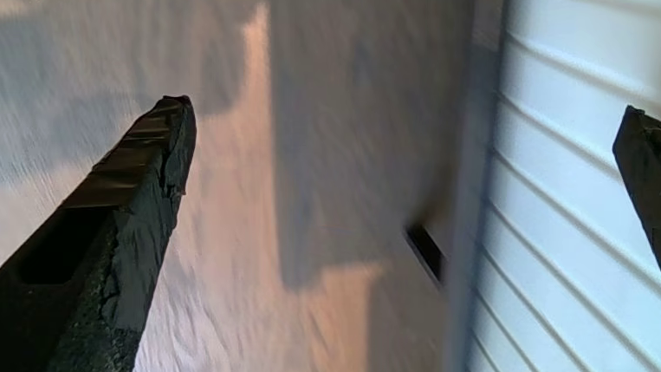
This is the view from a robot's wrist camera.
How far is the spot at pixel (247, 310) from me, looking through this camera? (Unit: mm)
about 539 mm
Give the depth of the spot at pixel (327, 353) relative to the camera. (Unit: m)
about 0.586 m
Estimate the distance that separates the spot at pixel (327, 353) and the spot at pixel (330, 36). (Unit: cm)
about 32.5 cm
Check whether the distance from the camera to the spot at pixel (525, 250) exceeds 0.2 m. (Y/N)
Y
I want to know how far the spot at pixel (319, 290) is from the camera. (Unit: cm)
about 54.7 cm
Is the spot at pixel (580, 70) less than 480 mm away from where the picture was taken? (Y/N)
Y
